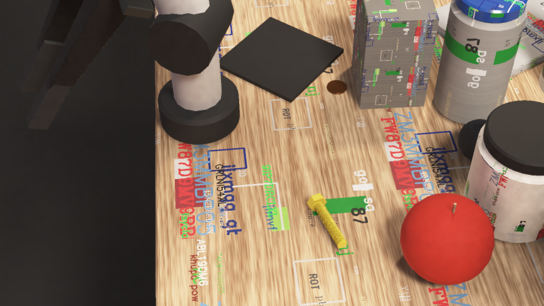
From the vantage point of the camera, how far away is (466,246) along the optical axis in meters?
0.659

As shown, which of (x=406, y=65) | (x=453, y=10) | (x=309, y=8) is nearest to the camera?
(x=453, y=10)

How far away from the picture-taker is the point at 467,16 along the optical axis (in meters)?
0.756

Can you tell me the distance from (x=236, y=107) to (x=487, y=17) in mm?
262

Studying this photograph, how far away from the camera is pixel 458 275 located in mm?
669

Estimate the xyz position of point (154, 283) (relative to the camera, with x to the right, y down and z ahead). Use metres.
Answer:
(-0.210, 0.233, 1.436)

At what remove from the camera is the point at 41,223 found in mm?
1533

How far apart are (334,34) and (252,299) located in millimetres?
379

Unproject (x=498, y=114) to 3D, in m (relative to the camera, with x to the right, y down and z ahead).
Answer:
(0.198, -0.034, 0.703)

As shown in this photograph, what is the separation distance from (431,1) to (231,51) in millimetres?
243

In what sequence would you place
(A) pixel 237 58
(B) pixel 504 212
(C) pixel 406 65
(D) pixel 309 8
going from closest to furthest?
1. (B) pixel 504 212
2. (C) pixel 406 65
3. (A) pixel 237 58
4. (D) pixel 309 8

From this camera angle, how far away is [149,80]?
181.1cm

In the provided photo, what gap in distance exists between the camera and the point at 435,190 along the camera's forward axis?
78.4 centimetres

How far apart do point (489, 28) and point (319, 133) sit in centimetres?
20.2

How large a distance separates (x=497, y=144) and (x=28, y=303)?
39.23 inches

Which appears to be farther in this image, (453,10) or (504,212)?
(453,10)

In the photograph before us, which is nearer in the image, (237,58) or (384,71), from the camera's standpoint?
(384,71)

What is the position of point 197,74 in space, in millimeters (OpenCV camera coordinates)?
(-72, -76, 780)

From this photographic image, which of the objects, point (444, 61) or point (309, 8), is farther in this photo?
point (309, 8)

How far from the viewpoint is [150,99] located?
1.768m

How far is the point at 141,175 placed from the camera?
1.614 metres

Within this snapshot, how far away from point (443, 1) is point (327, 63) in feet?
0.633

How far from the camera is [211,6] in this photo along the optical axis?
2.455ft
